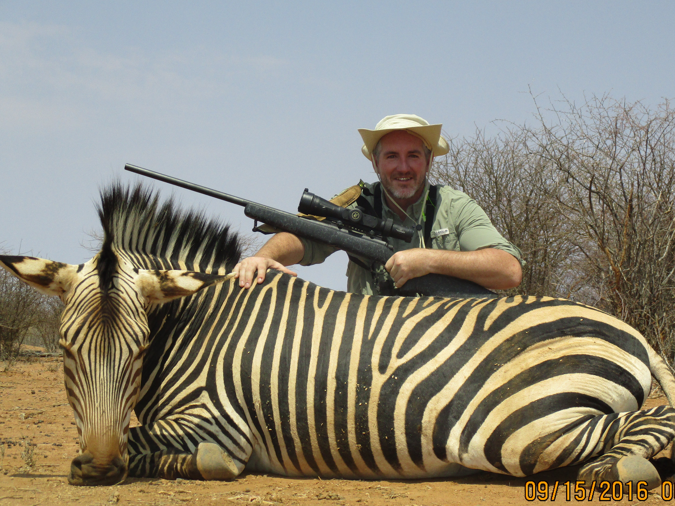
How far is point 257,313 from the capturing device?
405 centimetres

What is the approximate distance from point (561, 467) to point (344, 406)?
1177 mm

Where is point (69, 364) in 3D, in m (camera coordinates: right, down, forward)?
(-1.32, 0.55, 3.39)

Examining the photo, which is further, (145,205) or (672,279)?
(672,279)

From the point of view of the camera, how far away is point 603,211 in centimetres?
803

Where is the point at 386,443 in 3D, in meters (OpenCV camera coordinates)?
(0.26, 1.02, 3.59)

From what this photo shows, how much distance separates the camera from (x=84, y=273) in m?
3.64

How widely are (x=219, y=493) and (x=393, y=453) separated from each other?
931 millimetres

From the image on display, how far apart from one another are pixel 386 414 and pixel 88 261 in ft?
5.91

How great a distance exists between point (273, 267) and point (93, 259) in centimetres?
112

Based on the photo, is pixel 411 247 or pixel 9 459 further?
pixel 411 247

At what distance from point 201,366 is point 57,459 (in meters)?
1.17

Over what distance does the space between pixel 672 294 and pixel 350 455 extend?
5.68m

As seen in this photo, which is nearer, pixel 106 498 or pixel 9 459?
pixel 106 498

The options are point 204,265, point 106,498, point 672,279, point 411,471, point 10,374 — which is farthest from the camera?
point 10,374

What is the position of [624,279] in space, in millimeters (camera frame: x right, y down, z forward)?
(3327, 303, 7735)

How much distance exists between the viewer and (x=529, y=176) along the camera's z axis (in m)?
10.4

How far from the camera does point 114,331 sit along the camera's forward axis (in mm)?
3408

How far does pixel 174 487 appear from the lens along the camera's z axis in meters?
3.42

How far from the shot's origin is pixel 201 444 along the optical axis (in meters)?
3.62

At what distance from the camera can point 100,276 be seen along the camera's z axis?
354 centimetres

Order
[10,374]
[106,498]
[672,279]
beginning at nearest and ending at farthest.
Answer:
[106,498], [672,279], [10,374]

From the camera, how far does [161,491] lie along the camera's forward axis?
330 cm
